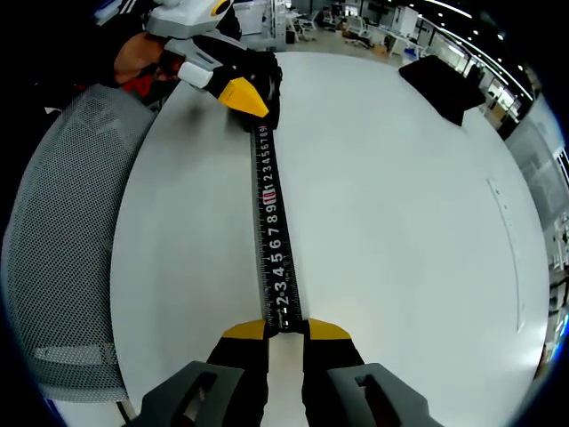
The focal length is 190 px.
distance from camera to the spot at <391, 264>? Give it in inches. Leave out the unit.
5.5

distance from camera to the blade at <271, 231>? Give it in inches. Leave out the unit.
5.3

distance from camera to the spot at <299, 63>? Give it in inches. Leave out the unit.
11.9

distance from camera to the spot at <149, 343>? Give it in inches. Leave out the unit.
4.4

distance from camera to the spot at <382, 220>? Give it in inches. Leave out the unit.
6.1

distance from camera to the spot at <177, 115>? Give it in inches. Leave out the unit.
9.2

